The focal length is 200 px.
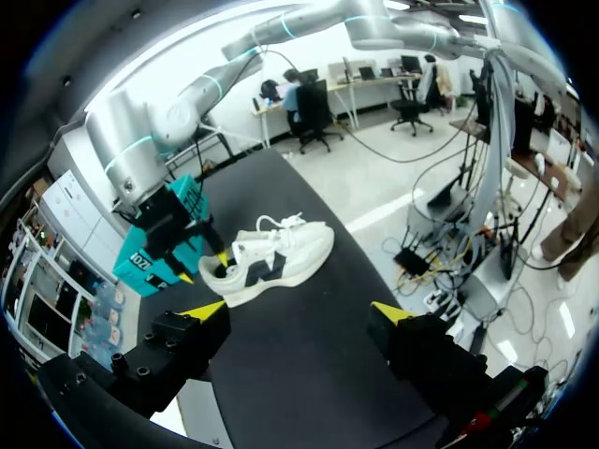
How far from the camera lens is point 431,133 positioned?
7.158 ft

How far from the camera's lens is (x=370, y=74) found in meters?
2.504

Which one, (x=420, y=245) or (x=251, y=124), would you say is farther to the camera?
(x=251, y=124)

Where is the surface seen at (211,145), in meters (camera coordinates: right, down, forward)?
(-1.452, -1.388, 2.825)

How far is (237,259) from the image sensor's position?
1.150 feet

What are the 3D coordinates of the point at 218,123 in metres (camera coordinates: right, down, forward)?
(-1.297, -1.682, 2.636)

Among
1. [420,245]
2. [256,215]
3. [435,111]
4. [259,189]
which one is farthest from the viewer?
[435,111]

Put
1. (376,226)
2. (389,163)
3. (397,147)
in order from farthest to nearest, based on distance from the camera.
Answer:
(397,147) → (389,163) → (376,226)

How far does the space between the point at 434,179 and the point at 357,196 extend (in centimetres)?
84.1

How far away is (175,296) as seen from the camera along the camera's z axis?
464mm

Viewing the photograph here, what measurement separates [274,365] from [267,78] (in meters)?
3.416

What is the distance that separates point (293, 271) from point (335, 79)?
3437 millimetres

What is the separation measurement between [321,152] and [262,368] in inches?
101.57

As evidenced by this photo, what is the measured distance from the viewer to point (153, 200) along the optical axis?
0.242 meters

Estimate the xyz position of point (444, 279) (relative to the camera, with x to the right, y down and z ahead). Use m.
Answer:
(0.777, 0.269, 0.836)

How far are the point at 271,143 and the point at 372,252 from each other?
2813 mm

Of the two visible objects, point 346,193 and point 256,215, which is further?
point 346,193

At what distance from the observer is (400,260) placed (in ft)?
3.314

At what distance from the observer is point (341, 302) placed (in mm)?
343

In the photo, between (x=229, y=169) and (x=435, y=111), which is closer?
(x=229, y=169)

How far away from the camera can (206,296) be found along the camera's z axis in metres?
0.437

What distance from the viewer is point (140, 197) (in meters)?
0.221

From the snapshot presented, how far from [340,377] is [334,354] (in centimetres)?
4.4
